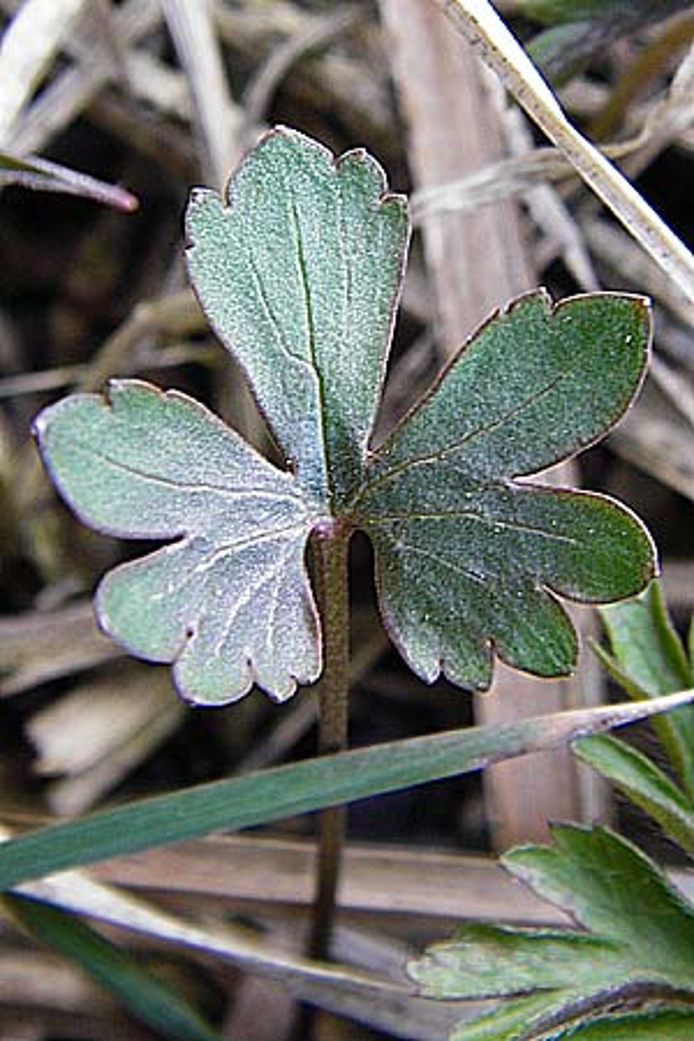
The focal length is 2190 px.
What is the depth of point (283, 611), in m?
0.100
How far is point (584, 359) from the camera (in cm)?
9.8
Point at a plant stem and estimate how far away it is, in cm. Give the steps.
Pixel: (331, 720)
Edge pixels: (322, 956), (336, 526)
Apparent span = sqrt((336 - 322)^2 + (956 - 526)^2) = 430 px
Actual span: about 2.1 cm
Distance = focal length * actual span / apparent span = 2190 * 2.1 / 430 = 10.7 cm
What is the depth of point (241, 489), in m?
0.101
